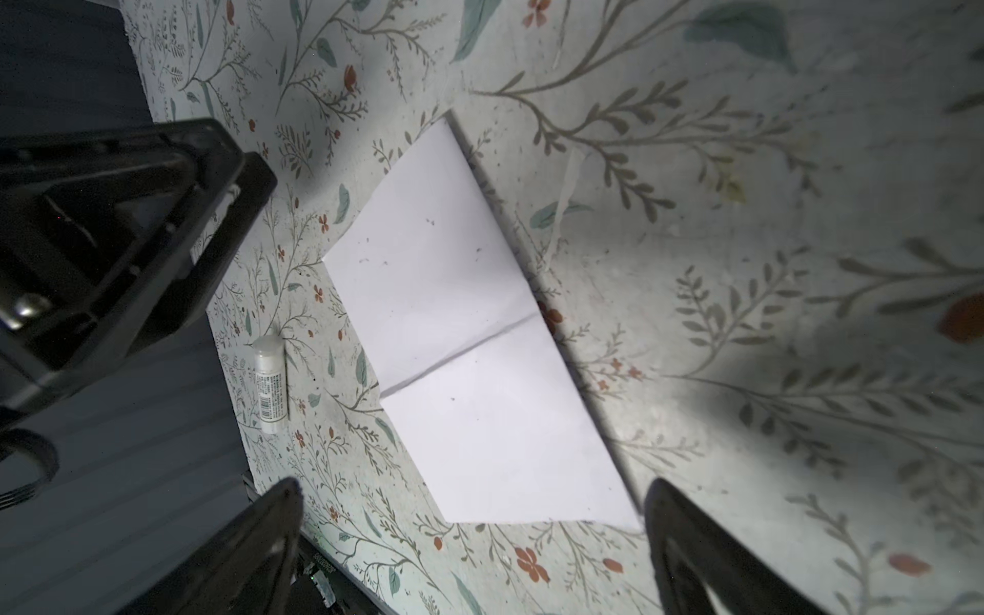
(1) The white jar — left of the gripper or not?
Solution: Yes.
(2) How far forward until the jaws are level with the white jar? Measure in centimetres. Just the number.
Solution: 20
